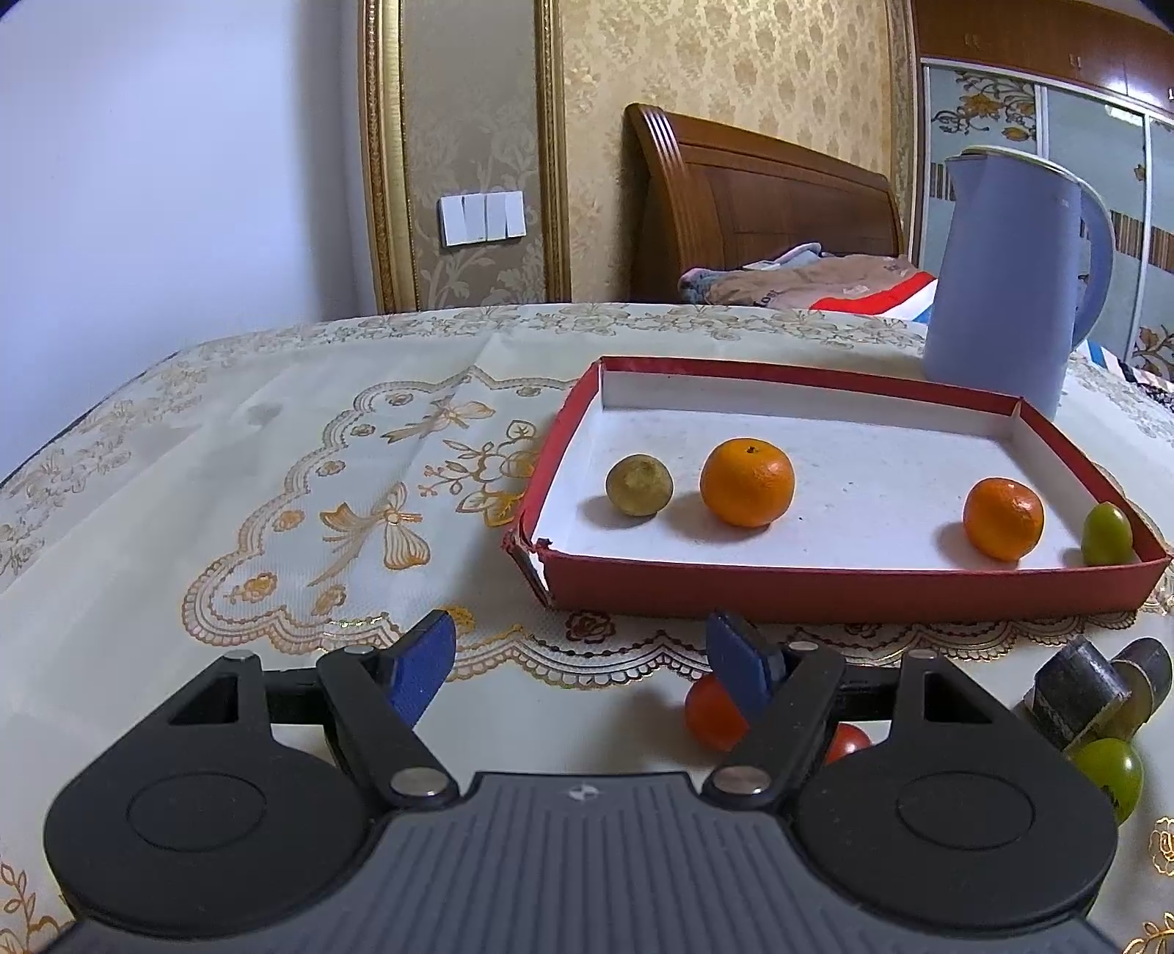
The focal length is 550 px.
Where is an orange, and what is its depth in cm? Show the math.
Location: (748, 478)
Opposite edges: (738, 526), (756, 438)
Size in the image = √((756 − 738)² + (526 − 438)²) = 90 px
Actual size ≈ 4.0 cm
Distance = focal length × actual size / size in the image = 550 × 4.0 / 90 = 24.4 cm
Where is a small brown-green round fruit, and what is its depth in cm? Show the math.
Location: (637, 481)
Opposite edges: (617, 463), (662, 508)
Size in the image = √((662 − 617)² + (508 − 463)²) = 64 px
Actual size ≈ 2.8 cm
Distance = focal length × actual size / size in the image = 550 × 2.8 / 64 = 24.1 cm
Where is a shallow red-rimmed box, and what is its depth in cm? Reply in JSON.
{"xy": [886, 455], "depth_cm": 29.2}
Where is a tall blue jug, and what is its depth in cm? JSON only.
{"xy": [1009, 319], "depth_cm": 33.2}
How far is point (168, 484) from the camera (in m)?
0.287
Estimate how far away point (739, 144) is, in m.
1.230
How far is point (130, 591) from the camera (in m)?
0.202
